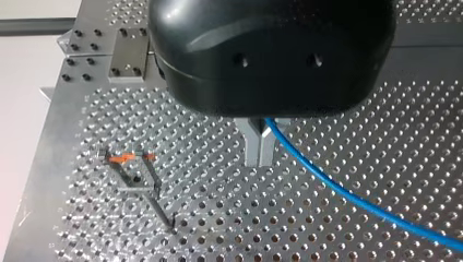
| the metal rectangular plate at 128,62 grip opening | 51 mm |
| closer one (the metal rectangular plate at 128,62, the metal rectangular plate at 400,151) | the metal rectangular plate at 400,151 |
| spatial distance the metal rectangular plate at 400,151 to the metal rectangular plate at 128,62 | 388 mm |
